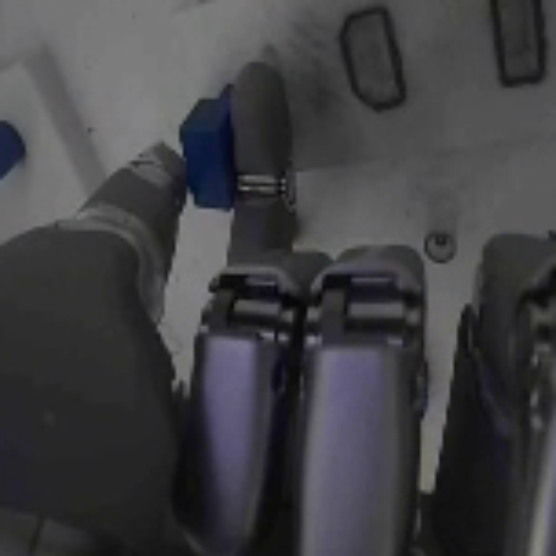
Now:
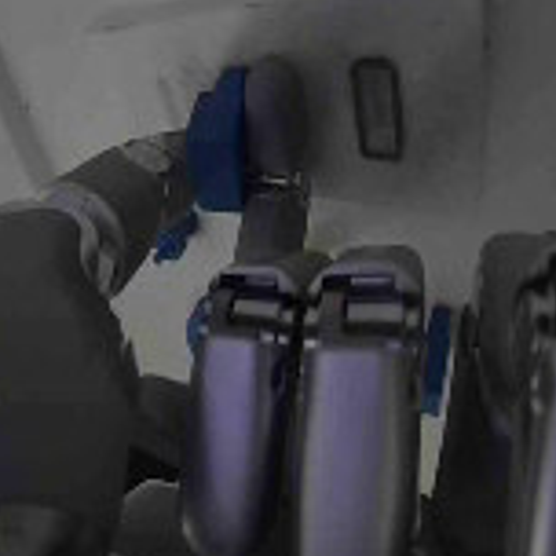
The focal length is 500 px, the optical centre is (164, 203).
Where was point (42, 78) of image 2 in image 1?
[112, 91]
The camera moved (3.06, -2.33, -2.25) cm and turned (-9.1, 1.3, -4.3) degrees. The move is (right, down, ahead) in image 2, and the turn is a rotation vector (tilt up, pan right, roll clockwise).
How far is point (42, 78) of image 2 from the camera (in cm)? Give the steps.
Match in image 1: (112, 91)
Lens distortion: too large to triangulate
Depth ≈ 20.2 cm
